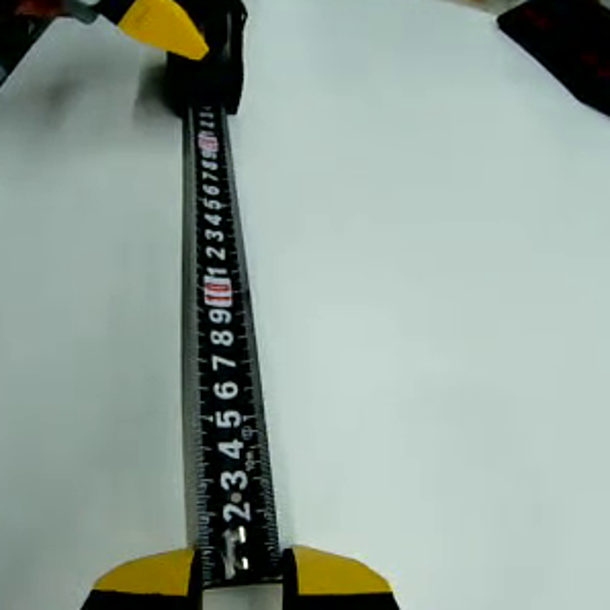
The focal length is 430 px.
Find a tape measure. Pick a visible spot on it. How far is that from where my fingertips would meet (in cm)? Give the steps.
Where the fingertips would meet: pixel (256, 532), depth ≈ 12.5 cm
Tape measure: pixel (234, 539), depth ≈ 11.1 cm
Forward = object depth − fingertip depth = 11.1 − 12.5 = -1.4 cm
Right of the fingertips ≈ -0.7 cm
Down from the fingertips ≈ -0.5 cm
Total distance = √(forward² + right² + down²) = √((-1.4)² + (-0.7)² + (-0.5)²) = 1.6 cm
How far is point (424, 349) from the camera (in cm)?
16.2
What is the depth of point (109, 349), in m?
0.160
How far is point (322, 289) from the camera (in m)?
0.174
